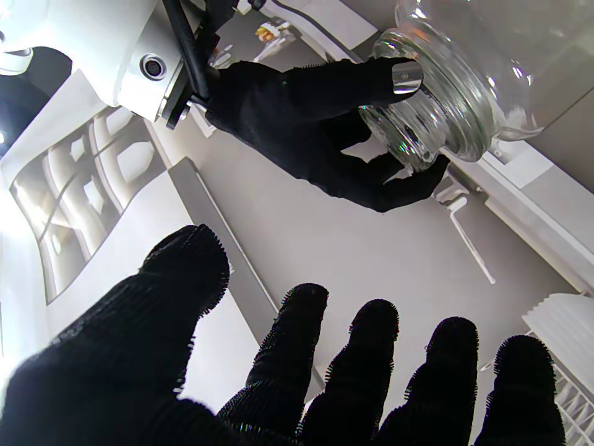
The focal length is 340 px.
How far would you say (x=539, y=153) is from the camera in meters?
0.453

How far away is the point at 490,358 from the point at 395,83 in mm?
375

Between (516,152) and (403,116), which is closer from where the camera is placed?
(403,116)

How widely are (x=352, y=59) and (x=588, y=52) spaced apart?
1.684ft

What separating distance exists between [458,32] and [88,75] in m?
0.195

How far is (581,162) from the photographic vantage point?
1.265 ft

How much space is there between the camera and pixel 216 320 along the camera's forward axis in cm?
54.8

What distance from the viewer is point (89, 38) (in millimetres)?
181

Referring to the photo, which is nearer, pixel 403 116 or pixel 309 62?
pixel 403 116

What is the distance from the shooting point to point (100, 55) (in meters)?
0.185

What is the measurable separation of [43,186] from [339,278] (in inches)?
31.57

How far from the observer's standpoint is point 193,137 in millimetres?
695

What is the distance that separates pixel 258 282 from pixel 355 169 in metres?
0.343

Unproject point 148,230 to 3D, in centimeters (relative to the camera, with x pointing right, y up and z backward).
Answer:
(-27.8, -1.6, -66.0)

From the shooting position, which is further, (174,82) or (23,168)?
(23,168)

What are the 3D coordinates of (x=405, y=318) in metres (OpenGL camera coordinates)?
(0.150, -0.132, -0.451)

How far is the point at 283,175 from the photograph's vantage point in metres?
0.593

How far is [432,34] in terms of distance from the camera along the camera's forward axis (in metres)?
0.172

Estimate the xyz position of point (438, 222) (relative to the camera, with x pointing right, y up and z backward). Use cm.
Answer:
(20.4, 0.0, -47.4)

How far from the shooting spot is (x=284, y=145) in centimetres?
22.0

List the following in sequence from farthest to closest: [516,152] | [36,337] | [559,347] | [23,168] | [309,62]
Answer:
[23,168] → [36,337] → [309,62] → [516,152] → [559,347]

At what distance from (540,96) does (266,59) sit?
62.5 centimetres

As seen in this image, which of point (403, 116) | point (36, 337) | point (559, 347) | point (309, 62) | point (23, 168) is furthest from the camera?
point (23, 168)
